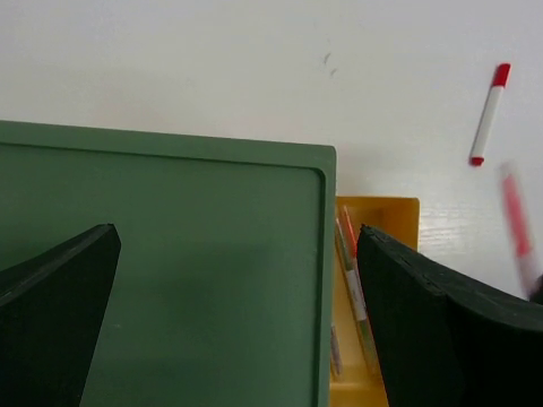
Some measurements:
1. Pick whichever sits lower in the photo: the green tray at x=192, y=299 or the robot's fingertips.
The green tray at x=192, y=299.
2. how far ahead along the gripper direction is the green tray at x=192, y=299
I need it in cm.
1.0 cm.
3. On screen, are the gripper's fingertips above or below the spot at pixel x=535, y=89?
Below.
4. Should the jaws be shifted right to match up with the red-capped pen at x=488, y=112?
Yes.
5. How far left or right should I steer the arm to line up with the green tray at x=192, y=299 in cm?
Left: 2.2 cm.
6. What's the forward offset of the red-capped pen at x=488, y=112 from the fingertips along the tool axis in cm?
28.4 cm.
